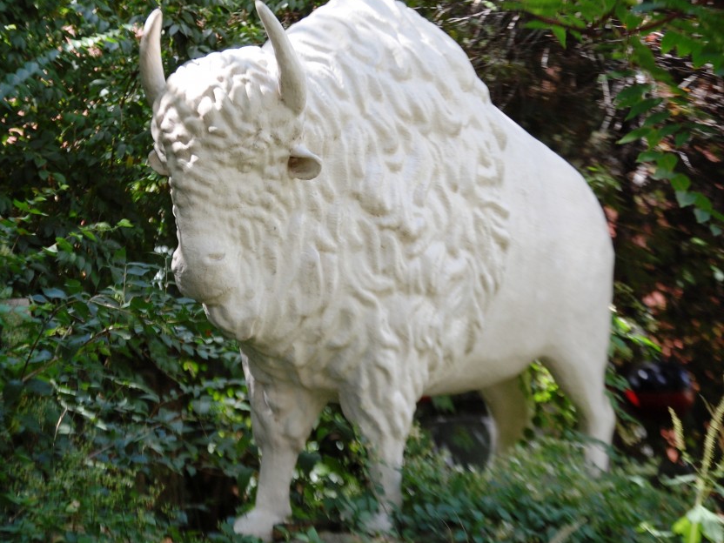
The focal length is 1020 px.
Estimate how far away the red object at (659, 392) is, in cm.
489.5
